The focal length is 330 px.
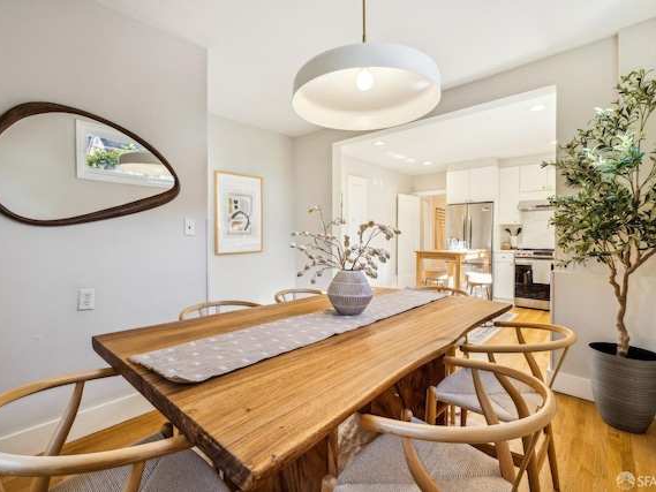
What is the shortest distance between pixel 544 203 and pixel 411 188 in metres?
2.53

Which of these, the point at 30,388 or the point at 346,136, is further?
the point at 346,136

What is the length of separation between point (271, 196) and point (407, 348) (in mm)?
3147

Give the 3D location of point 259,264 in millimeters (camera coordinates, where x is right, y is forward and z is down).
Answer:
(-802, 3835, 218)

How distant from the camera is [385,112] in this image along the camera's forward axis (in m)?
1.52

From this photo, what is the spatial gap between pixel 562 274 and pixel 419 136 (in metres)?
2.59

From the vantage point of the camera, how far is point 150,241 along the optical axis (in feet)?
6.94

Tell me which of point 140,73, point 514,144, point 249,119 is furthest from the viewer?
point 514,144

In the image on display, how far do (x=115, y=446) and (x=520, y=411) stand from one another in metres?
2.00

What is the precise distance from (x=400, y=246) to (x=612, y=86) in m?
4.35

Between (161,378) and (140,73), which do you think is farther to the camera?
(140,73)

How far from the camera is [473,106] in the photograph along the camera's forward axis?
2777 mm

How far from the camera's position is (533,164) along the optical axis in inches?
204

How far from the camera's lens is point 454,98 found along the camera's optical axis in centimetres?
289

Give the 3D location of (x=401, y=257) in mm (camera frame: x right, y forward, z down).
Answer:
(1444, 6396, 227)

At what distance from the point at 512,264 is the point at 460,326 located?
4.47 meters

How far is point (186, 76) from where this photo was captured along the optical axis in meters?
2.28

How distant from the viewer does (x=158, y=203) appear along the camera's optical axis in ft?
6.93

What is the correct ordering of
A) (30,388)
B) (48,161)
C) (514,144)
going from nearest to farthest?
(30,388)
(48,161)
(514,144)

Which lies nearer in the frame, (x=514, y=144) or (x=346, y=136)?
(x=346, y=136)

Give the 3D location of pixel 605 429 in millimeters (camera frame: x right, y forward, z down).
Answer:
(1623, 1920, 1071)

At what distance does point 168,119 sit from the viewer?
2.20m

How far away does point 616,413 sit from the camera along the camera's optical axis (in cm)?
190
